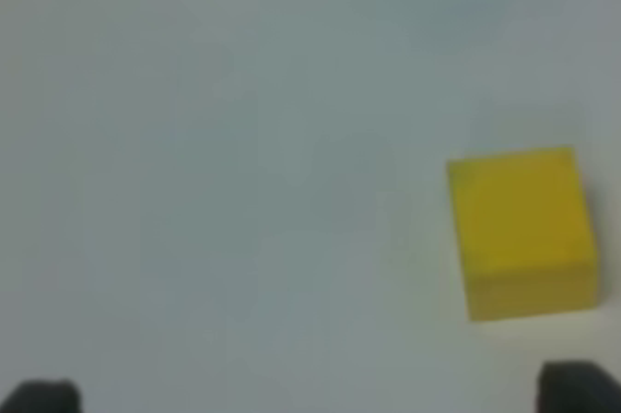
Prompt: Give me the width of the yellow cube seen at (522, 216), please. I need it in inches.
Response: Around 1.6 in across.

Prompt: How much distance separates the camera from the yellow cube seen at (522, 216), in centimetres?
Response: Around 34.3 cm.

